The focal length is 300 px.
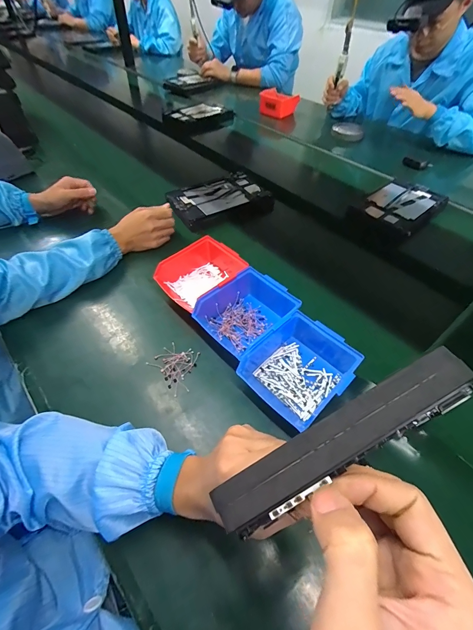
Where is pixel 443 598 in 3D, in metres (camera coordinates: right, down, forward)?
(0.089, 0.122, 0.129)

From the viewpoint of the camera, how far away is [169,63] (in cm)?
193.3

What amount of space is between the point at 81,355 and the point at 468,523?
0.57m

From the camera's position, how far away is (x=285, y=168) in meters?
1.34

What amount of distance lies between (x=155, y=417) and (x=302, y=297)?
351 mm

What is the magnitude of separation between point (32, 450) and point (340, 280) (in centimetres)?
82.9

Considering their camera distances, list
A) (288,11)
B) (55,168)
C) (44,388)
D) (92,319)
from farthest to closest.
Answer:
(288,11)
(55,168)
(92,319)
(44,388)

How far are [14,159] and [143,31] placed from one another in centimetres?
179.0

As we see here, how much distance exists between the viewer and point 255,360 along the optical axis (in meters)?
0.47

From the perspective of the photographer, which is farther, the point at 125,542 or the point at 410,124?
the point at 410,124

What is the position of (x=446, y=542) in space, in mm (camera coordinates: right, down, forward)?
(99, 107, 141)

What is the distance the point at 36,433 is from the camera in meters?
0.33

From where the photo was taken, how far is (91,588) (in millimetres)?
362

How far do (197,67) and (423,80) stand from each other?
41.15 inches

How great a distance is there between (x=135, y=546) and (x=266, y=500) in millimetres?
272

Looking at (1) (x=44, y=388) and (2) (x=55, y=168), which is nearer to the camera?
(1) (x=44, y=388)

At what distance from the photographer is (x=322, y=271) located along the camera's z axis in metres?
0.91

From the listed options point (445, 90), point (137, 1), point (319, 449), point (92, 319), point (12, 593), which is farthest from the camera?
point (137, 1)

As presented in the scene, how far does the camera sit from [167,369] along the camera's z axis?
1.536 ft

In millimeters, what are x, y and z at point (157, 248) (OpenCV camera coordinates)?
(-172, -145, 654)

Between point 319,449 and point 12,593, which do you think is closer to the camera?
point 319,449

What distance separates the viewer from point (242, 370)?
42.8 cm

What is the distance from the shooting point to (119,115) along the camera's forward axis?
4.381ft
